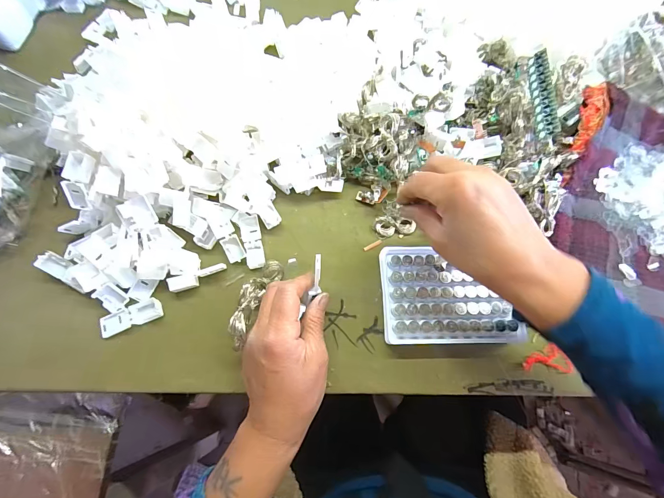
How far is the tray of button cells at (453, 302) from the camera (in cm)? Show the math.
Endpoints: (384, 326), (526, 326)
Physical span ~ 13.9 cm
Apparent span = 526 - 384 = 142 px
Focal length ~ 340 px
Depth = focal length * physical span / apparent span = 340 * 13.9 / 142 = 33.3 cm
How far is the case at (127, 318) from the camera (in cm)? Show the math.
Endpoints: (100, 329), (162, 305)
Physical span ~ 6.3 cm
Apparent span = sqrt((162 - 100)**2 + (329 - 305)**2) = 66 px
Depth = focal length * physical span / apparent span = 340 * 6.3 / 66 = 32.5 cm
